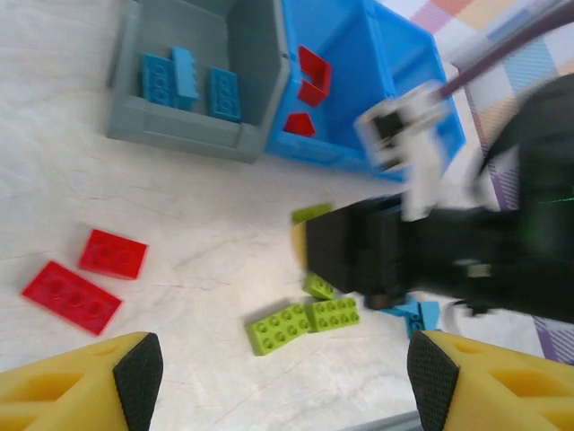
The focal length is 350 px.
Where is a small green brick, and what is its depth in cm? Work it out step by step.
Location: (273, 331)
Opposite edges: (271, 314), (285, 343)
Size in the image = sqrt((285 - 271)^2 + (343 - 314)^2) = 32 px
Actual size: about 3.2 cm
Distance from the camera = focal length * actual size / size in the image = 350 * 3.2 / 32 = 35.0 cm
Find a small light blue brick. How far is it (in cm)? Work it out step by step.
Location: (224, 107)
Opposite edges: (209, 94), (239, 94)
Size in the image = 239 - 209 = 30 px
Actual size: about 3.6 cm
Distance from the camera = focal length * actual size / size in the image = 350 * 3.6 / 30 = 42.0 cm
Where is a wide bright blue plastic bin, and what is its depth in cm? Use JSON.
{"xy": [379, 54], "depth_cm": 45.9}
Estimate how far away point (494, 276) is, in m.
0.181
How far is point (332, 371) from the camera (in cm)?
39.4
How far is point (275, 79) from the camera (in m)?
0.348
